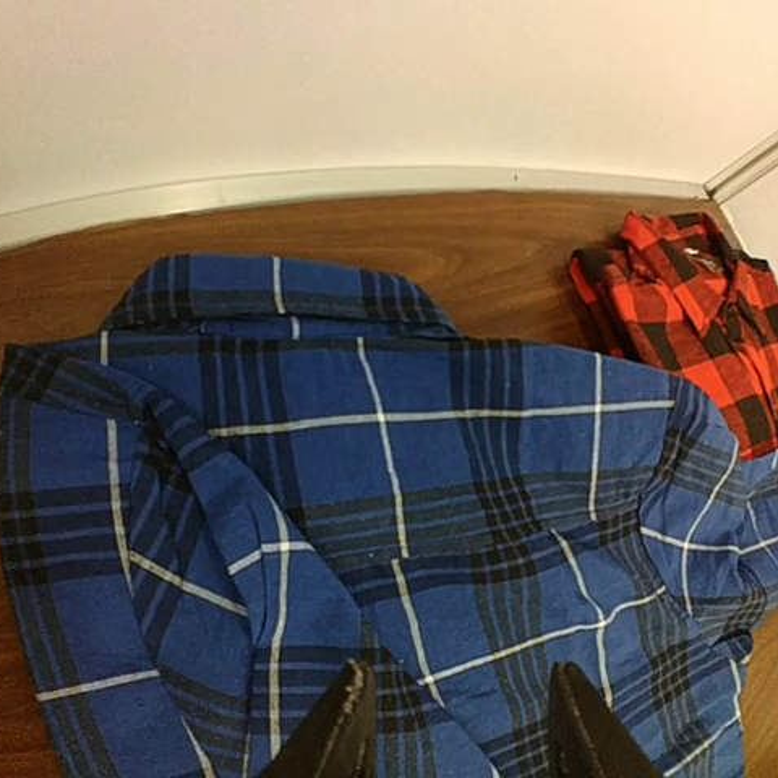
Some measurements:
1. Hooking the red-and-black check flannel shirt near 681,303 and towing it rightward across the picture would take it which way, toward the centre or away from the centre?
Away from the centre.
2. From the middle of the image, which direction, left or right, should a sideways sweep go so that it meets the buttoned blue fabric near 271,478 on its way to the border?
Left.
